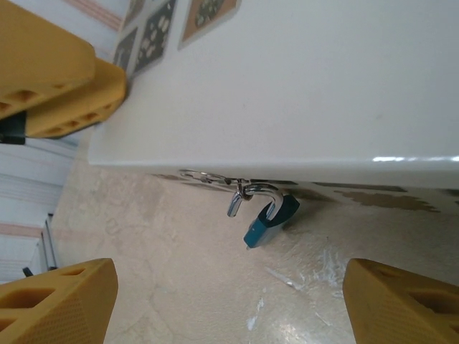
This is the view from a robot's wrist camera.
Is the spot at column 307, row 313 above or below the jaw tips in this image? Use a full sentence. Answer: In the image, the spot at column 307, row 313 is below the jaw tips.
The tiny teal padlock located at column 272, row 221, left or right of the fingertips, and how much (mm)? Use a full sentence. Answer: The left/right gap between the gripper fingers and the tiny teal padlock located at column 272, row 221 measures 20 millimeters right.
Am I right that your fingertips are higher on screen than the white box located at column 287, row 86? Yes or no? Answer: No.
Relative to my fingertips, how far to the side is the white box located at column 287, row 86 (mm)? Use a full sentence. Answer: The left/right displacement of the white box located at column 287, row 86 relative to the tool tip is 12 millimeters right.
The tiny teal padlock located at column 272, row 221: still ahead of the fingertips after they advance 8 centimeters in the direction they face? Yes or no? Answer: no
